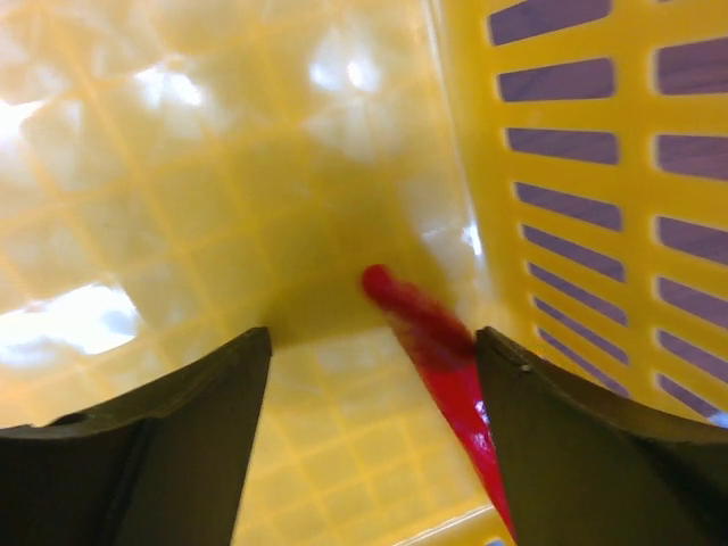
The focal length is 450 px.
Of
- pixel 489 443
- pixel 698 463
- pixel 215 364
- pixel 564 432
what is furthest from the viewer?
pixel 489 443

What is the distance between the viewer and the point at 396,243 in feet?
0.487

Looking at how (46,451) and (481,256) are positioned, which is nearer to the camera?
(46,451)

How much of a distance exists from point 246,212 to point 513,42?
0.085 metres

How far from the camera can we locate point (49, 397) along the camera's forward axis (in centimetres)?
14.0

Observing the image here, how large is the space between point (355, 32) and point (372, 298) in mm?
80

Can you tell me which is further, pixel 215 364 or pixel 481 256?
pixel 481 256

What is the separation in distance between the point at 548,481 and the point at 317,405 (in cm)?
9.8

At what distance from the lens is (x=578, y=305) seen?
129 mm

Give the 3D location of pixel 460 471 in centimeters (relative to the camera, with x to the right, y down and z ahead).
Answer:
(3.9, 8.6, 19.9)

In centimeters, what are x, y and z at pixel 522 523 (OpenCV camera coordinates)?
(3.4, 5.6, 10.2)

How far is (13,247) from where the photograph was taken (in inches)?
4.75

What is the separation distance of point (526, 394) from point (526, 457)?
0.047 ft

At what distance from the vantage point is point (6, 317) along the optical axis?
0.128 m

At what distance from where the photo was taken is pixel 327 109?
12.6cm

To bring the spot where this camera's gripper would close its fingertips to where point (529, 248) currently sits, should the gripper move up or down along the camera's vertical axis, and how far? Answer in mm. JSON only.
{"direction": "up", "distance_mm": 28}

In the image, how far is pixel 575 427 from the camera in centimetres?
7.6

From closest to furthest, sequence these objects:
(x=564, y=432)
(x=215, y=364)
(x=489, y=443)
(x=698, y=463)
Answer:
(x=698, y=463)
(x=564, y=432)
(x=215, y=364)
(x=489, y=443)

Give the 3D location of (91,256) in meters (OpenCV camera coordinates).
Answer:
(-0.080, -0.007, 0.127)

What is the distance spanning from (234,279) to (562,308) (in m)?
0.102

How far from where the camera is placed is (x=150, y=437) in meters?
0.072

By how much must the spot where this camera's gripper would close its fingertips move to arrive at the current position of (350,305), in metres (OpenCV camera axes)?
(-0.006, -0.009, 0.004)

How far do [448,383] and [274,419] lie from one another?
65 millimetres

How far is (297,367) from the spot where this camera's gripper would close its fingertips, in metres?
0.030

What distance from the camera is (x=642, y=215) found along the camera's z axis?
0.310ft

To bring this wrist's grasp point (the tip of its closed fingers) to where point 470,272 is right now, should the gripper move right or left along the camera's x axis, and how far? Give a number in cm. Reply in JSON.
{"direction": "right", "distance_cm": 3.6}

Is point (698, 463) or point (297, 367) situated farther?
point (297, 367)
